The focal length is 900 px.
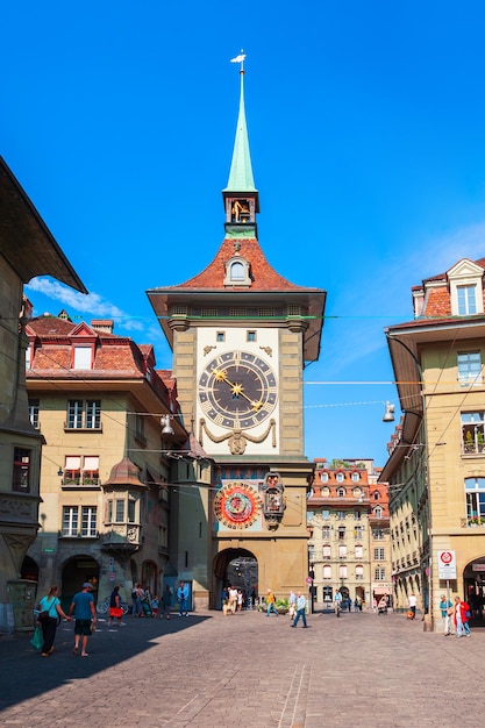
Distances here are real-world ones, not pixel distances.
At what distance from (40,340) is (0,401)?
16820 millimetres

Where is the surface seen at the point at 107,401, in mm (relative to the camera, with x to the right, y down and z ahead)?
(-6593, 1847, 43969)

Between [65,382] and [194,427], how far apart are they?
16.1m

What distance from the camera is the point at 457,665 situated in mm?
20547

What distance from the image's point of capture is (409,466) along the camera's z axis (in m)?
60.2

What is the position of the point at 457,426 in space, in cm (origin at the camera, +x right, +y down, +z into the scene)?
(902, 261, 3772)

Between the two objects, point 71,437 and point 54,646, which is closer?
point 54,646

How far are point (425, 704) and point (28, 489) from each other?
17.3 m

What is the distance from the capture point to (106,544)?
41.9m

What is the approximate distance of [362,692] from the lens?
49.3 feet

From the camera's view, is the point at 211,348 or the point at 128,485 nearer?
the point at 128,485

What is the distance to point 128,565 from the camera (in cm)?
4256

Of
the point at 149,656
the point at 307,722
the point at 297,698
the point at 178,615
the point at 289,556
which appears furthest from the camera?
the point at 289,556

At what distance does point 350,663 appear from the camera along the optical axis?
67.9 feet

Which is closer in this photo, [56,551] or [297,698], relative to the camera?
[297,698]

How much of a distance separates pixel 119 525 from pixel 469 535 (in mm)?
16094

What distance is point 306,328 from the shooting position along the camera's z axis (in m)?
60.2

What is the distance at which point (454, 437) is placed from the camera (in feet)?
124

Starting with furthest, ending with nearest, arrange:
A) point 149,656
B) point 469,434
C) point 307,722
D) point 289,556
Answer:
point 289,556, point 469,434, point 149,656, point 307,722

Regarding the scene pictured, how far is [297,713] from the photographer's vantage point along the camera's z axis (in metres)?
12.7

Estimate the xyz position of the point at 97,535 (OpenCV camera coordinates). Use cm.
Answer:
(-684, 807, 4231)

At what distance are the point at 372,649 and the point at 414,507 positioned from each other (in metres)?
31.8

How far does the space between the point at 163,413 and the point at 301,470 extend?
35.4 ft
